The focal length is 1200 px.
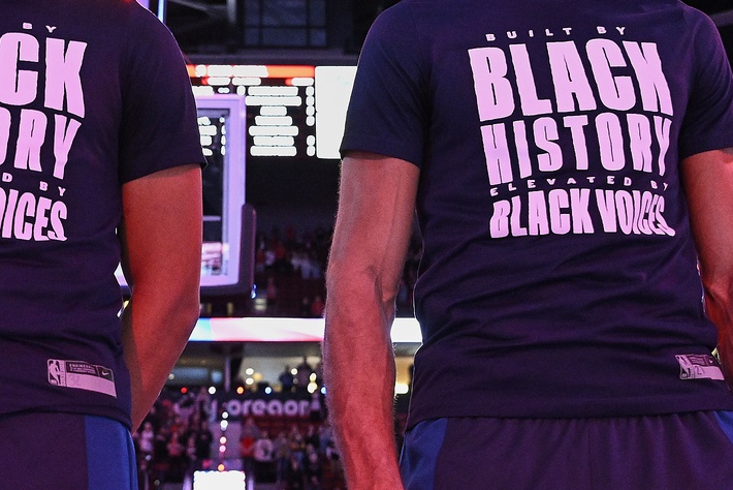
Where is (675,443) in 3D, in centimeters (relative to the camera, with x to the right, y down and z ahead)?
(48, 31, 195)

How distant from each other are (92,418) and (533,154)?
0.88 m

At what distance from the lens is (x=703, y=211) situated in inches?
89.6

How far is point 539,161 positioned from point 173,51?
2.47 ft

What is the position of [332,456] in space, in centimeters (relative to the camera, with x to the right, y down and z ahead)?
(-61, 372, 2137)

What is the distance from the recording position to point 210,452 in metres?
21.7

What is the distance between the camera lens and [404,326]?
81.1ft

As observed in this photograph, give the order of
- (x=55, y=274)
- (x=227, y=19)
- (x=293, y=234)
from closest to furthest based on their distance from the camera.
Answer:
(x=55, y=274), (x=227, y=19), (x=293, y=234)

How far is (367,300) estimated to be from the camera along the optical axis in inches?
81.7

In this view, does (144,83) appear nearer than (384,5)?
Yes

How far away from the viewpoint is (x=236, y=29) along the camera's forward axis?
81.0ft

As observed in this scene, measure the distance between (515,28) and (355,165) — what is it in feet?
1.31

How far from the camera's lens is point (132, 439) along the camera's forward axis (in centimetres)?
199

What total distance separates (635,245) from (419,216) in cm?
40

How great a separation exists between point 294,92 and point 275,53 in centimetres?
558

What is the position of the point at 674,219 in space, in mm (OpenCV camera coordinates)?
(541, -46, 2203)

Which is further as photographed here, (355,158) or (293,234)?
(293,234)

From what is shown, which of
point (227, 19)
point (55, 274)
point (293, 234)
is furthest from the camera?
point (293, 234)

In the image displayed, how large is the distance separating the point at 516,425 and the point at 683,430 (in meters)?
0.26

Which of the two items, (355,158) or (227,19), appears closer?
(355,158)

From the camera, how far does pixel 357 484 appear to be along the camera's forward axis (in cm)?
194

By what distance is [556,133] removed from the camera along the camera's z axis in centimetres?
214

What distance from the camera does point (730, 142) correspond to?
7.55 ft
